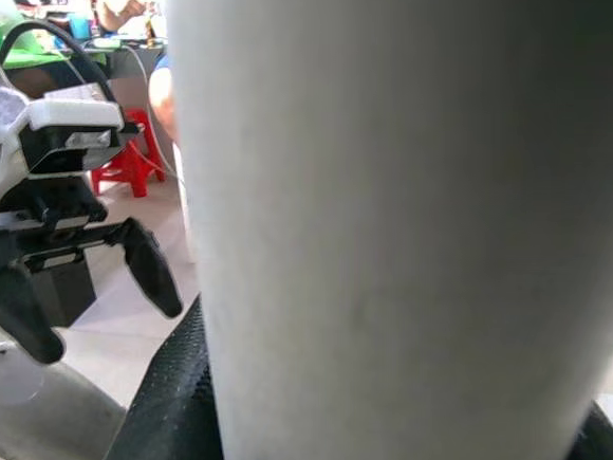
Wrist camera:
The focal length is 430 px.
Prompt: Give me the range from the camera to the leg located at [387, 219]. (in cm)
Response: 5.2 centimetres

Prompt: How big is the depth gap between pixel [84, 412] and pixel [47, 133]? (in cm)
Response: 13.5 centimetres

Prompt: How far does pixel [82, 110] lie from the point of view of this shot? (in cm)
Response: 21.0 centimetres

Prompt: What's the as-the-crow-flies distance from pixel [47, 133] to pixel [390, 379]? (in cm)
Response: 20.7 centimetres

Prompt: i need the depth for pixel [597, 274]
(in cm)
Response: 5.5 centimetres

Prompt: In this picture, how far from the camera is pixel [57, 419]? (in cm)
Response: 31.7 centimetres

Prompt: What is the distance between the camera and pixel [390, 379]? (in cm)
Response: 6.1 centimetres

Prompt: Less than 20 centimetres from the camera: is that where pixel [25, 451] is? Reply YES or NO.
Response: NO

